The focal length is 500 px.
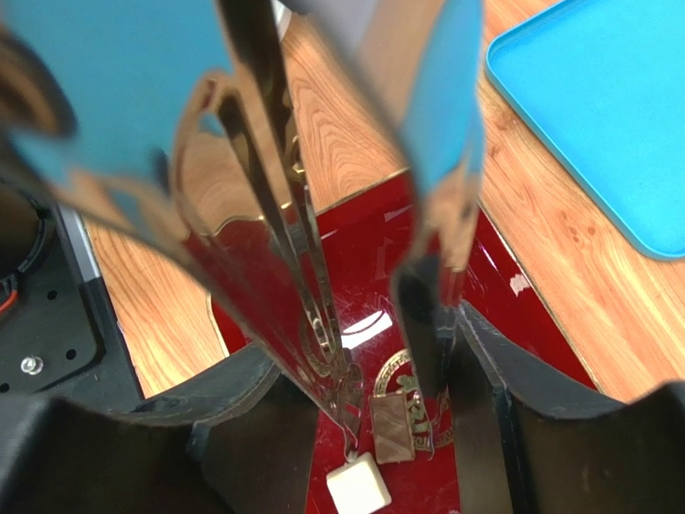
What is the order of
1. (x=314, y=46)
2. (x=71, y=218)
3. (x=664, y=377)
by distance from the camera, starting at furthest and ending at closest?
1. (x=314, y=46)
2. (x=71, y=218)
3. (x=664, y=377)

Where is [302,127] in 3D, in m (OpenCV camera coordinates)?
(-0.026, -0.087, 0.340)

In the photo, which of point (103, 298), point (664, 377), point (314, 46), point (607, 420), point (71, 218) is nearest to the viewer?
point (607, 420)

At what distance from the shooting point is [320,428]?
274 mm

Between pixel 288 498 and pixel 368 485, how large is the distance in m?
0.170

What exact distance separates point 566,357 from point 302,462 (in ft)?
0.672

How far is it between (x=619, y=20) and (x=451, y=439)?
305mm

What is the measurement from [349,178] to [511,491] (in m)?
0.274

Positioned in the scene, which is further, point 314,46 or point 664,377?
point 314,46

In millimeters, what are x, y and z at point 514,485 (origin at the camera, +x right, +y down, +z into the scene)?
(21, 28, 60)

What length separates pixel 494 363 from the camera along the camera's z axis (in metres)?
0.090

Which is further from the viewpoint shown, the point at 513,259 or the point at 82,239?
the point at 82,239

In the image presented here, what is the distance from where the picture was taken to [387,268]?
0.299m

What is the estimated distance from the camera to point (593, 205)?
0.972ft

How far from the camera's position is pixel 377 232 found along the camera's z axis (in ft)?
1.005

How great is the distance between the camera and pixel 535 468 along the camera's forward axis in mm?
52

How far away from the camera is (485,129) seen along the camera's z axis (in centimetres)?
32.2

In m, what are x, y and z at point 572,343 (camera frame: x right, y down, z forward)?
(0.130, 0.049, 0.273)

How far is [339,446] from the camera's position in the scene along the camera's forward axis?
27.1 cm

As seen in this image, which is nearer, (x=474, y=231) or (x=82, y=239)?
(x=474, y=231)

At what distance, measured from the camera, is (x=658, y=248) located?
0.279 meters

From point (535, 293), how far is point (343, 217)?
4.79 inches

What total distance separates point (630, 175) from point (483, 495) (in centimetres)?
28.1
